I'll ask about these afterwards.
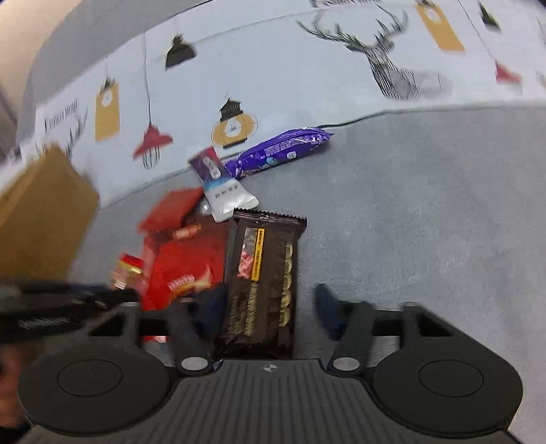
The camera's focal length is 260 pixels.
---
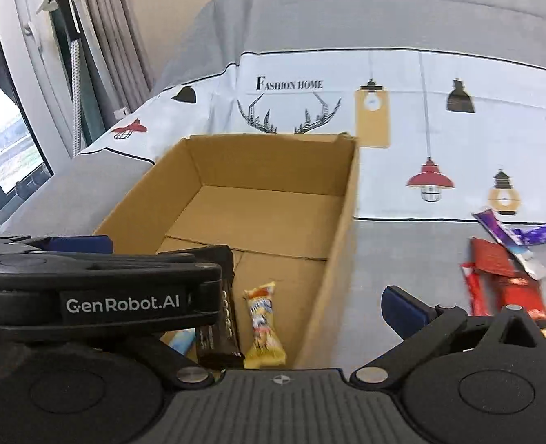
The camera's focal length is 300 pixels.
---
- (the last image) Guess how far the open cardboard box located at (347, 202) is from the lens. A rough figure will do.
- 294 mm
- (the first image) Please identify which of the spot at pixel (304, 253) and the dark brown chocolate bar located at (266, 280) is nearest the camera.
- The dark brown chocolate bar located at (266, 280)
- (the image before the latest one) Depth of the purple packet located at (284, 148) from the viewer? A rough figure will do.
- 256 mm
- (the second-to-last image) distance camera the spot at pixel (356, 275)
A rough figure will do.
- 163 mm
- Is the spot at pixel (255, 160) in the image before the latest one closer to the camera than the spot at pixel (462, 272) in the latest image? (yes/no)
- Yes
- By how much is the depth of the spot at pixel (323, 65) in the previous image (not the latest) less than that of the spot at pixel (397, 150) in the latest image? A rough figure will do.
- 162 mm
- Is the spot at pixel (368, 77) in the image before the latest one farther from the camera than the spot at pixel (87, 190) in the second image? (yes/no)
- No
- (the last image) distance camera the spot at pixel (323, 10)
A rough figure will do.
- 500 mm
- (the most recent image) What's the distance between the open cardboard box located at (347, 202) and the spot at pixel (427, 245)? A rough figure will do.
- 181 mm
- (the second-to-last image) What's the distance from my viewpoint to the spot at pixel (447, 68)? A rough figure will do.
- 272 mm
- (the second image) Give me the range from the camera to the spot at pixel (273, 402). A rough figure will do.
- 51 mm
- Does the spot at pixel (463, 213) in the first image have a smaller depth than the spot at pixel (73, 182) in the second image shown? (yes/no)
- Yes
